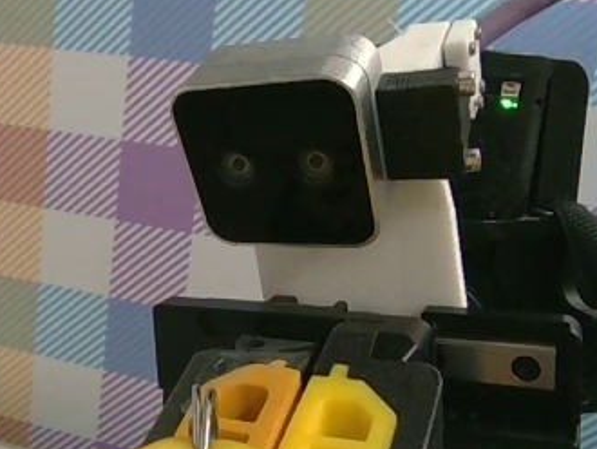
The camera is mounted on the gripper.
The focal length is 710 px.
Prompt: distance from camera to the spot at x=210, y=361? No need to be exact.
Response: 16 cm

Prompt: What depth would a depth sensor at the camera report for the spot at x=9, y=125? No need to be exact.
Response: 76 cm

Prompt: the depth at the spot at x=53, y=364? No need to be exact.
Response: 80 cm

